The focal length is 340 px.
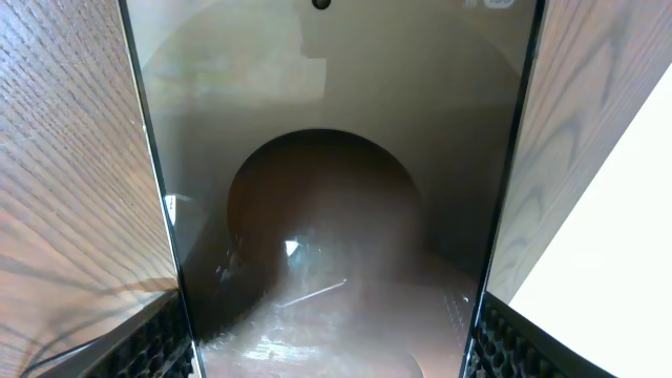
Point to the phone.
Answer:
(336, 200)

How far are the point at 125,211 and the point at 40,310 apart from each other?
0.123m

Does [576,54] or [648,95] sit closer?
[576,54]

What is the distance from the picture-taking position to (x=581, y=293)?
565 millimetres

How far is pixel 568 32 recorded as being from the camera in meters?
0.240

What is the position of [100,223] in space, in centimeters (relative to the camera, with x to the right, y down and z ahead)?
(-15.2, 2.1, 21.5)

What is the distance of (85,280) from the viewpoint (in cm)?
24.8

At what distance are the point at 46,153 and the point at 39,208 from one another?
0.137 feet

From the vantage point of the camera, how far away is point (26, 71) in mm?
145

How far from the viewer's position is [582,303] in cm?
57.1

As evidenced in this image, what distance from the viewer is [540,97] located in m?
0.282

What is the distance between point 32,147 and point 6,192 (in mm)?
35

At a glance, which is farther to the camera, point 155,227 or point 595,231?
point 595,231

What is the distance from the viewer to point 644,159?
381mm

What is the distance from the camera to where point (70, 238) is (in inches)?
8.50

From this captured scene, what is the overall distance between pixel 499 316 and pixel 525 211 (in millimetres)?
428

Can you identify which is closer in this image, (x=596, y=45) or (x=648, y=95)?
(x=596, y=45)

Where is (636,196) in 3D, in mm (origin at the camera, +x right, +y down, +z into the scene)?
(360, 9, 407)
